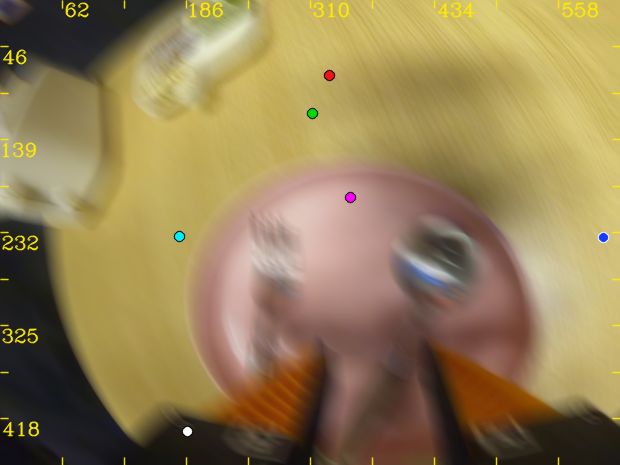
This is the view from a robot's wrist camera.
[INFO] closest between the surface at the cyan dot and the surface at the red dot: the surface at the red dot
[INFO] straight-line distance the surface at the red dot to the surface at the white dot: 25.3 cm
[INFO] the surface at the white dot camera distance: 7.0 cm
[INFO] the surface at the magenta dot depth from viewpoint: 18.7 cm
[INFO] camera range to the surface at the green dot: 21.7 cm
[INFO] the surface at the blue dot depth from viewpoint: 13.1 cm
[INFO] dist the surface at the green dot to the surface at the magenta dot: 8.5 cm
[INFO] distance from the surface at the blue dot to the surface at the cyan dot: 32.0 cm
